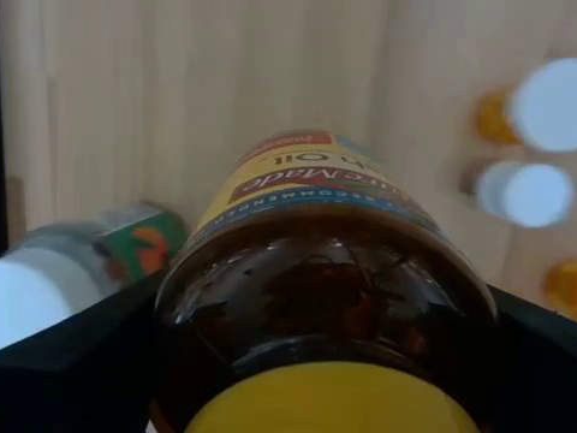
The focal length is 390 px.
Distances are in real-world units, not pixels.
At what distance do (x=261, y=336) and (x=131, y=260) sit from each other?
131 mm

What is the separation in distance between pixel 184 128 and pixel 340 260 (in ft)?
0.642

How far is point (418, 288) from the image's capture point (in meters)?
0.068

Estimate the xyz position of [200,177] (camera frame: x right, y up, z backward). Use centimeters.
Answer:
(-5.5, 2.4, -24.2)

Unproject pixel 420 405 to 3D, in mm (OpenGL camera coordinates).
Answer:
(18, -26, -54)

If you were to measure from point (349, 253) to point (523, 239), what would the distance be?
260 millimetres

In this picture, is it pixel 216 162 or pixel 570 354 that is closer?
pixel 570 354

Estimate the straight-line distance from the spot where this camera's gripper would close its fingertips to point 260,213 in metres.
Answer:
0.042

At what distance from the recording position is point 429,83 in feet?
0.869

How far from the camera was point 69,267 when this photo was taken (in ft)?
0.489

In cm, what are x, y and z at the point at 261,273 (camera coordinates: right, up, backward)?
(-0.5, -1.0, -6.8)

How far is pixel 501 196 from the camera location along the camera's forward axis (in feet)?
0.685

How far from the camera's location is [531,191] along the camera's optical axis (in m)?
0.205

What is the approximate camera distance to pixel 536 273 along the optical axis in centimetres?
28.0

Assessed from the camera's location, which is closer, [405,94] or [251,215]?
[251,215]

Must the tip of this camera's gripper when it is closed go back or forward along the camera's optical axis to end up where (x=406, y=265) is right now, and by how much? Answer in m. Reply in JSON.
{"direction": "back", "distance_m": 0.041}

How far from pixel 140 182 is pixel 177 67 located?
7.4 centimetres

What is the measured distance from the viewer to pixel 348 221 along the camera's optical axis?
0.071m

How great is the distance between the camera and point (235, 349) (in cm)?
6.5

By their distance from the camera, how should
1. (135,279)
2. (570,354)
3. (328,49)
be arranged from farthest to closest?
1. (328,49)
2. (135,279)
3. (570,354)

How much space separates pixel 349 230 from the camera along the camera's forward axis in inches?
2.77

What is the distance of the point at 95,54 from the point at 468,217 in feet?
0.880

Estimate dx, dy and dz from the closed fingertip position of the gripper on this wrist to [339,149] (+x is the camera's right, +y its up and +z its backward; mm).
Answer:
(9, 41, -13)

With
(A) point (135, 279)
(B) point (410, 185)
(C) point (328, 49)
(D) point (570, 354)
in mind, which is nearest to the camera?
(D) point (570, 354)

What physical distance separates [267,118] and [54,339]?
0.189 m

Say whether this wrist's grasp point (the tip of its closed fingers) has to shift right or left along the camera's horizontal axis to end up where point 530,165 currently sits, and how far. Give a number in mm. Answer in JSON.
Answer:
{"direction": "right", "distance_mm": 119}
